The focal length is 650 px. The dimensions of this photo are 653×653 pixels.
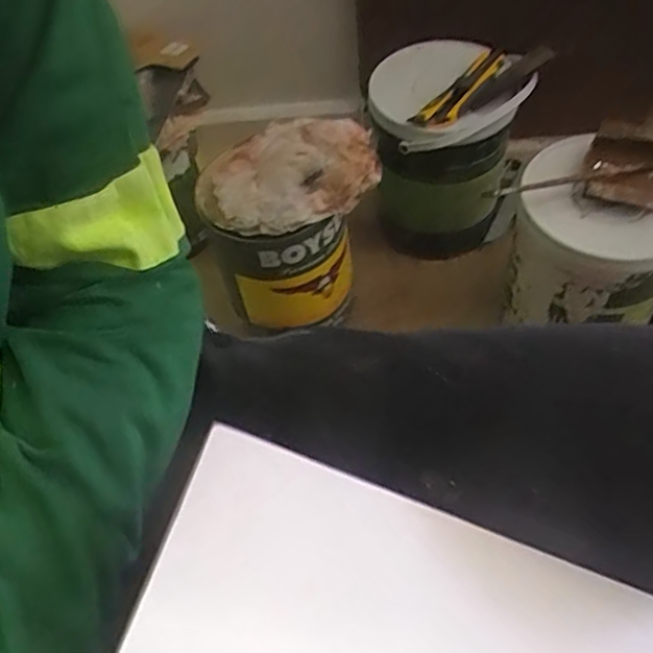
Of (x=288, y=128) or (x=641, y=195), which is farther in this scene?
(x=288, y=128)

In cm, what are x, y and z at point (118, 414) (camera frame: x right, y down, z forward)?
(-9.4, 4.0, 29.2)

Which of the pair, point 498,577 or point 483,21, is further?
point 483,21

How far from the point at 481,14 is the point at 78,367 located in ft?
2.385

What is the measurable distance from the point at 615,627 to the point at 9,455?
0.270m

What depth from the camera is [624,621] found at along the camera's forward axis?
0.919ft

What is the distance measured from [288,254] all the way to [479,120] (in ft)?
0.831

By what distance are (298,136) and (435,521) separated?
19.42 inches

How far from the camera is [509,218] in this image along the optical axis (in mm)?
829

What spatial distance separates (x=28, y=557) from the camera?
0.844 ft

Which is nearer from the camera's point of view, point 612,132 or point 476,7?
point 612,132

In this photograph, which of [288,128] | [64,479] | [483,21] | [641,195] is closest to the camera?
[64,479]

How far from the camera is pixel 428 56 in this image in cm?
76.8

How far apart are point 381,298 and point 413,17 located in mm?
383

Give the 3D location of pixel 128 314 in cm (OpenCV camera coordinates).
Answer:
(-9.3, -0.6, 30.5)

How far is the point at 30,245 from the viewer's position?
0.285 m

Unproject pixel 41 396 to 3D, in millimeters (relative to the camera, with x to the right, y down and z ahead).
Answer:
(-125, 31, 284)

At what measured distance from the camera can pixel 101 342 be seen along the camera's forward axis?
0.297 metres

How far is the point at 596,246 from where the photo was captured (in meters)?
0.579

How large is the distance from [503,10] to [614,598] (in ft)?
2.350

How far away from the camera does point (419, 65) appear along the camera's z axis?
2.483 ft

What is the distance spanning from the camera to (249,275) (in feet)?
2.282

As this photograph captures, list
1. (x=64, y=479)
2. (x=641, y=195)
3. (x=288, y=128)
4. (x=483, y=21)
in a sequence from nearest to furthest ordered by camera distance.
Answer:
1. (x=64, y=479)
2. (x=641, y=195)
3. (x=288, y=128)
4. (x=483, y=21)
